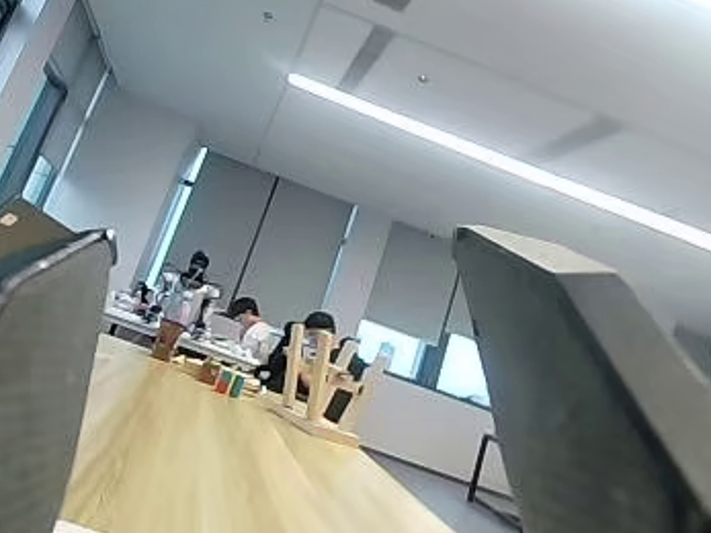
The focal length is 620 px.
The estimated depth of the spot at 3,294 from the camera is 6.6 cm.
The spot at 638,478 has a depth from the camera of 6.6 cm.
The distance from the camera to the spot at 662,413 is 6.6 cm.
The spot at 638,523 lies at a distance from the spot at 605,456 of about 0.7 cm.
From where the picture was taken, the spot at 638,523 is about 6.6 cm away.
